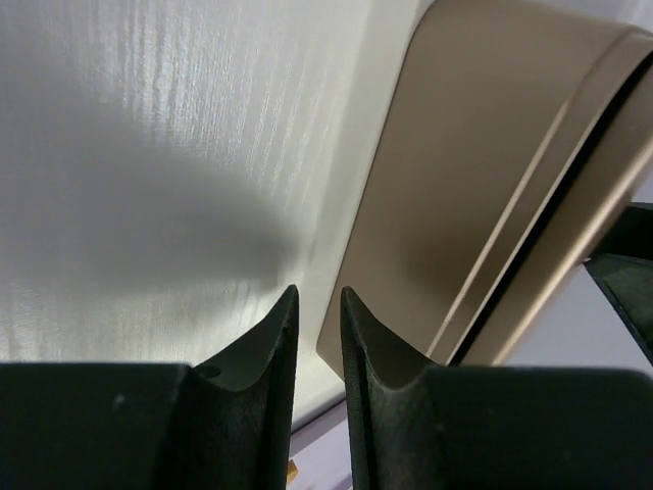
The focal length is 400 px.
- the spot at [430, 115] distance from lens: 128 mm
- the spot at [277, 288] distance from lens: 154 mm
- the spot at [259, 303] distance from lens: 151 mm
- the spot at [52, 77] distance from lens: 69 mm
- the spot at [332, 206] distance from lens: 147 mm
